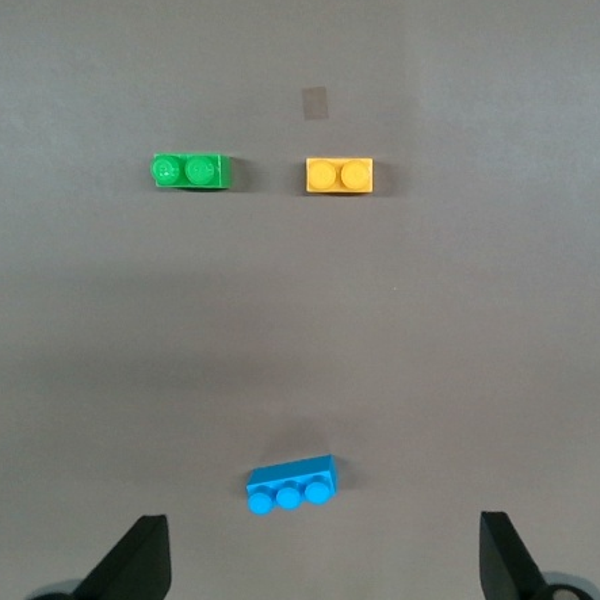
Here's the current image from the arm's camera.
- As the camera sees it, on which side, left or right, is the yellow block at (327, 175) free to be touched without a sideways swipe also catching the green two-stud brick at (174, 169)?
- right
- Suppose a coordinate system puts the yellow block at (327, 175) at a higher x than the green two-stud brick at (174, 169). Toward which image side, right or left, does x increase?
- right
